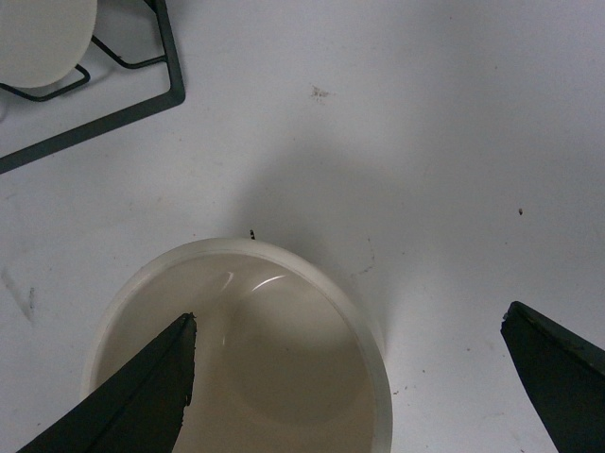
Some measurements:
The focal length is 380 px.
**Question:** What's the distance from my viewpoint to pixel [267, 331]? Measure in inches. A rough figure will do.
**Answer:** 7in

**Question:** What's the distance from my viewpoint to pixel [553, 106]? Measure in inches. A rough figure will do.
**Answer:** 7in

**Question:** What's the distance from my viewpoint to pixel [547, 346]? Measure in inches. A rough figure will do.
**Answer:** 3in

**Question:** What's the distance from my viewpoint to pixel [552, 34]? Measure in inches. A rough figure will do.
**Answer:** 7in

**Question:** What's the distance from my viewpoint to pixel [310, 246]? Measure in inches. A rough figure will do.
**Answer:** 8in

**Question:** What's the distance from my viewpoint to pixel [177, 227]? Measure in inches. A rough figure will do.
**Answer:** 8in

